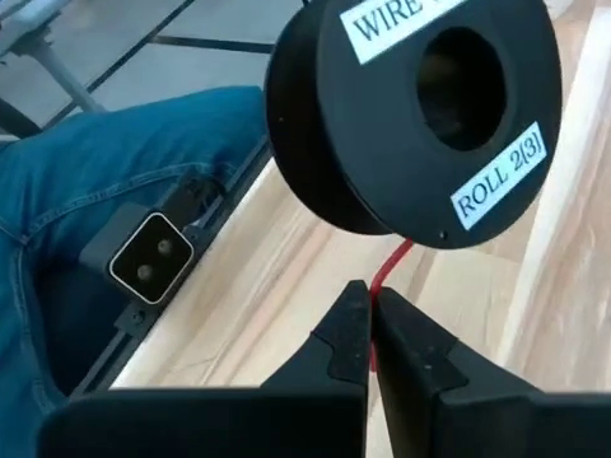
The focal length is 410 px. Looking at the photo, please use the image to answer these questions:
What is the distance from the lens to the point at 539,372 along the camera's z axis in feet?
0.584

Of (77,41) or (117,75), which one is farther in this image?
(77,41)

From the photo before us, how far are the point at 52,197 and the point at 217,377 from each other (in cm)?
50.3

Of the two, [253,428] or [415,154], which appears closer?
[253,428]

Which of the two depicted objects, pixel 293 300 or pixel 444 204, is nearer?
pixel 444 204

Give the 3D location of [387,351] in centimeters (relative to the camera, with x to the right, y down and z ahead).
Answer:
(1.7, 2.5, 8.2)

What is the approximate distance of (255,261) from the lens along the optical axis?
260 millimetres

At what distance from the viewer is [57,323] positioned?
0.605 metres

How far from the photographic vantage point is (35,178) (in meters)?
0.608

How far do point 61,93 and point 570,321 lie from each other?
95.18 inches

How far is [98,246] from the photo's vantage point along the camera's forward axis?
226 millimetres

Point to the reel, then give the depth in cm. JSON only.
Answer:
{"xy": [414, 103], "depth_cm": 7.3}

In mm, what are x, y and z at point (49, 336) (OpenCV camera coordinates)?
(-354, 149, 591)

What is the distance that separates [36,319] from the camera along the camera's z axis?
1.798ft

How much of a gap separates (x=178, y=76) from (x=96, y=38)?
0.916 meters

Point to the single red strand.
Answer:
(392, 261)

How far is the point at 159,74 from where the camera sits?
2.017m

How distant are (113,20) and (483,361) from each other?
3.044 m

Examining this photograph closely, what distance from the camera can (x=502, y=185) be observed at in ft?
0.272
